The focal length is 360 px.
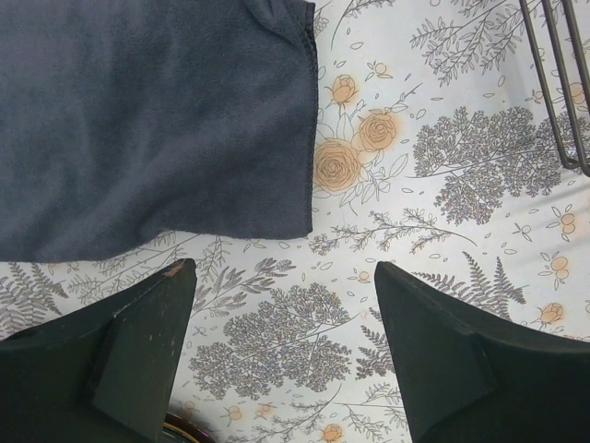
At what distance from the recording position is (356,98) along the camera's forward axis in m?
0.263

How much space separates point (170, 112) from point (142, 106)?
0.80 inches

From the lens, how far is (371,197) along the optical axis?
281mm

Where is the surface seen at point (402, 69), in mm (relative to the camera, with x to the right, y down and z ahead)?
(82, -111, 257)

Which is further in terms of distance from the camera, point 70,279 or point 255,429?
point 255,429

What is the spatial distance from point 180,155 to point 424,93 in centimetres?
18.2

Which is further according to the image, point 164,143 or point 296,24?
point 164,143

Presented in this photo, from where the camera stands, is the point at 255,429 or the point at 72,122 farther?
the point at 255,429

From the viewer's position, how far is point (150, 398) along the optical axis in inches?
4.08

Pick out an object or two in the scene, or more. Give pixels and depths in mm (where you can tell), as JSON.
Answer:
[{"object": "rack wire", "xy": [561, 71]}, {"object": "navy cloth", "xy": [147, 120], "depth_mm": 263}]

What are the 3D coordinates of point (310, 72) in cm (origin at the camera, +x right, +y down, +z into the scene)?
(1.5, -10.5, 24.8)

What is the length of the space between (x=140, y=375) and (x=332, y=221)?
0.209 metres

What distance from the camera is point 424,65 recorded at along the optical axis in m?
0.256

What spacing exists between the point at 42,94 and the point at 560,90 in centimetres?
37.0

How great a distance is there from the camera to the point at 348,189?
280 millimetres

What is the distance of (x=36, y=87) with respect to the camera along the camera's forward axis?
0.254 m

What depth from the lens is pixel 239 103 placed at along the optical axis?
25.8 cm

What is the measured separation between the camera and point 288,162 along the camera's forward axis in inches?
10.45
